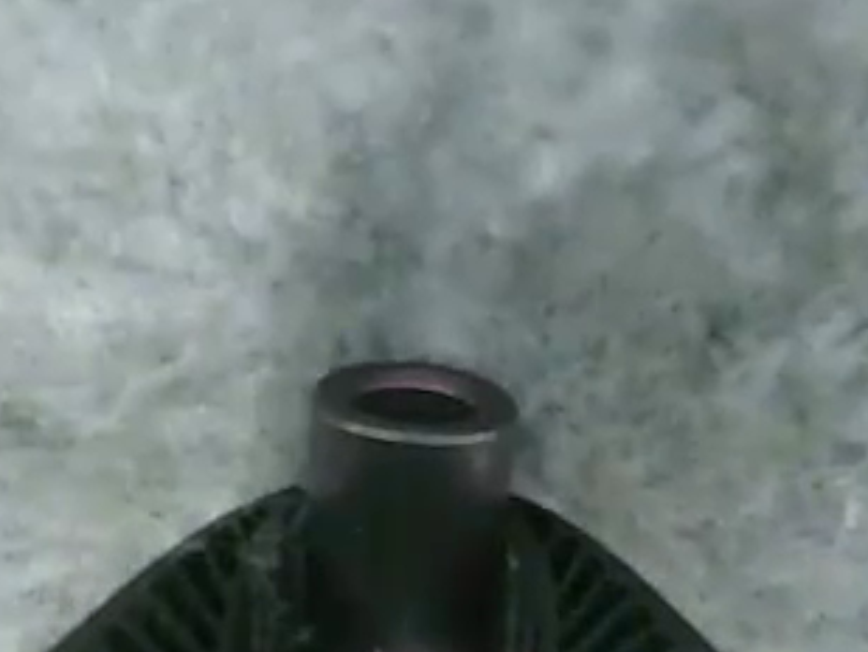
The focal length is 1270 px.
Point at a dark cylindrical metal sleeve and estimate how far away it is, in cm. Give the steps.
Pixel: (405, 529)
Endpoints: (307, 568), (503, 580)
Span in pixels = √((503 - 307)² + (580 - 568)²) = 196 px
Real span ≈ 1.8 cm
Distance from the camera = focal length × real span / span in pixels = 1270 × 1.8 / 196 = 11.7 cm
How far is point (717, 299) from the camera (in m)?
0.120
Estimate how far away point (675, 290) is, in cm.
11.9
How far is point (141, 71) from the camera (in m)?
0.114
